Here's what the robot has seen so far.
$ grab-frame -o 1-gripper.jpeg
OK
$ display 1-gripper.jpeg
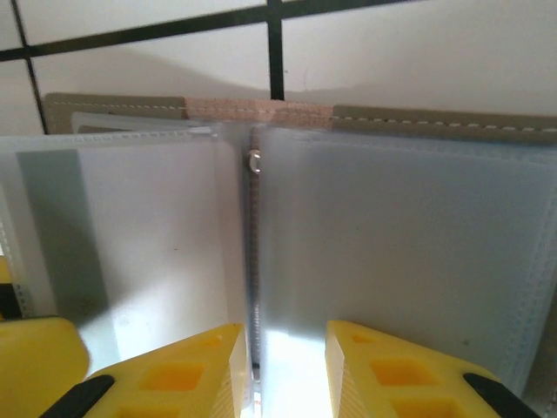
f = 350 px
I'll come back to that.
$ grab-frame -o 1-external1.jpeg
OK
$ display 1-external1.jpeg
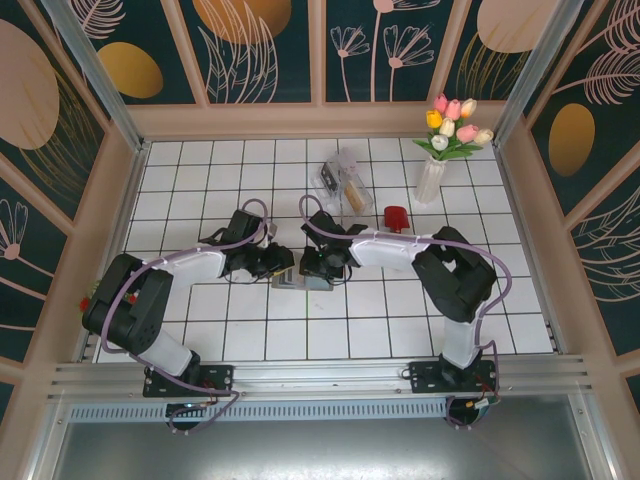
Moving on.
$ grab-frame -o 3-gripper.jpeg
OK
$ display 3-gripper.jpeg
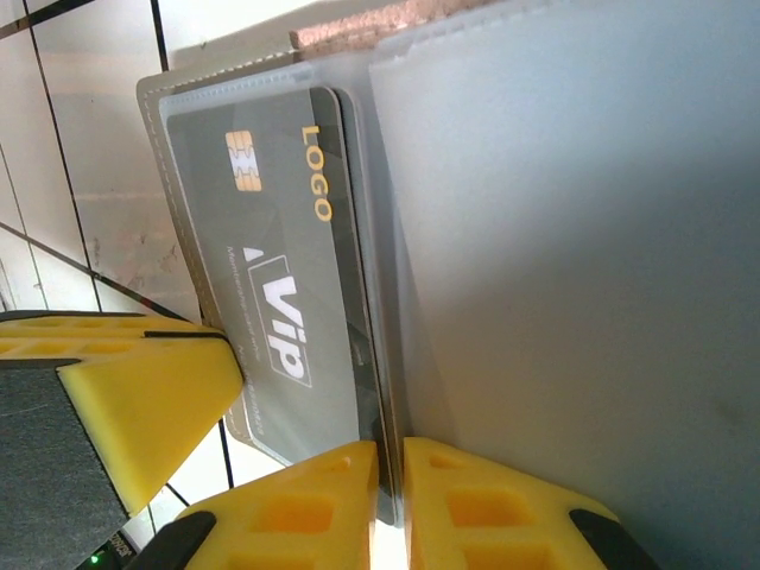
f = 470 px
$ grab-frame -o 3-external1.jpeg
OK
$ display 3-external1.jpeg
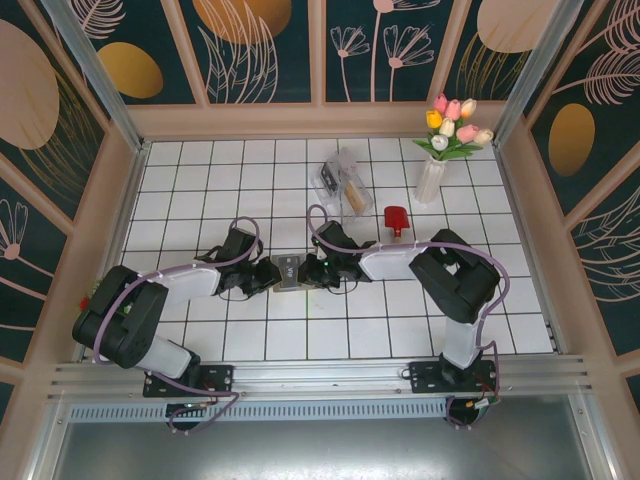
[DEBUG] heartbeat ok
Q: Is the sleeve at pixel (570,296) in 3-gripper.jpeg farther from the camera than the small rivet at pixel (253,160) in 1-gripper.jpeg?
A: No.
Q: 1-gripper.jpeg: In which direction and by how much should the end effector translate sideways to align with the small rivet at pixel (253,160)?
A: Left 0.3 inches.
